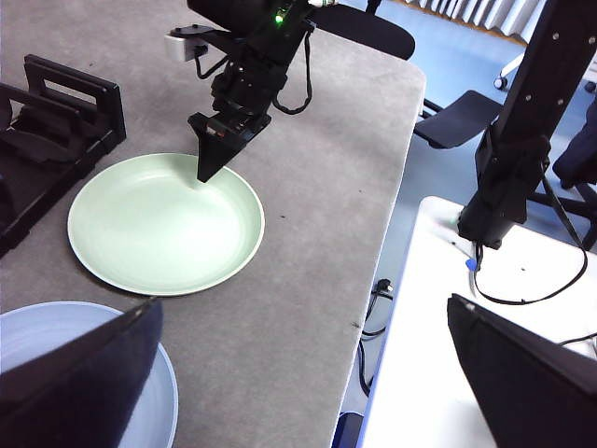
Operator question: is the green plate at 159,232 on the right of the gripper?
No
You're looking through the wrist camera. How would you move to aim straight at the blue plate at 36,323?
233 mm left and 138 mm down
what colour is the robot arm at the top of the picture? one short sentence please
the robot arm at the top is black.
What advance is still needed to bring the fingertips level with the green plate at 159,232?
Around 325 mm
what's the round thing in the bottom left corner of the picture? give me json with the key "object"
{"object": "plate"}
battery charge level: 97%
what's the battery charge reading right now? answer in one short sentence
the battery charge is at 97%.
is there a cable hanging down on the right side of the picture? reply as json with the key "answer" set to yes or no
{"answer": "yes"}
